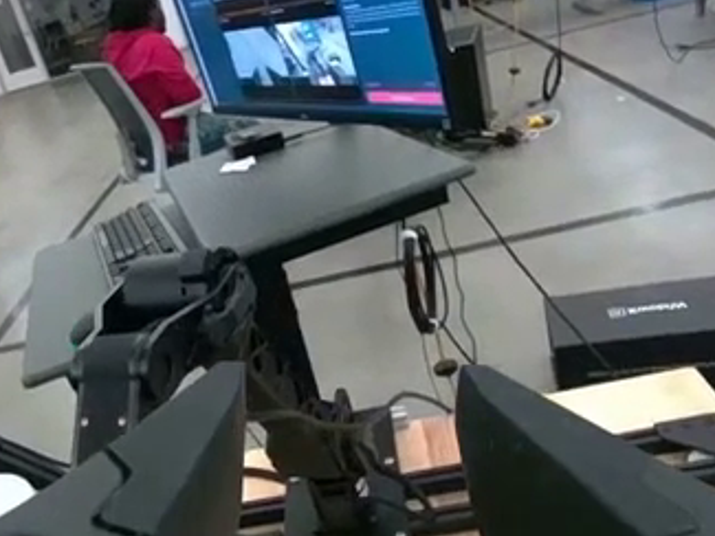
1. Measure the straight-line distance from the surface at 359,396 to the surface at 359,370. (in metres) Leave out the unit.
0.148
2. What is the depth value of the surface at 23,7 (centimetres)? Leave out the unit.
512.1
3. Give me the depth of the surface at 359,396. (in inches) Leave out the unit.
94.9
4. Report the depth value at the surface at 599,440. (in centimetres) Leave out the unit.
8.1
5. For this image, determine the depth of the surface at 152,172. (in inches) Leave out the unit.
133.7
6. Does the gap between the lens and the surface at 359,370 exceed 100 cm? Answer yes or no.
yes
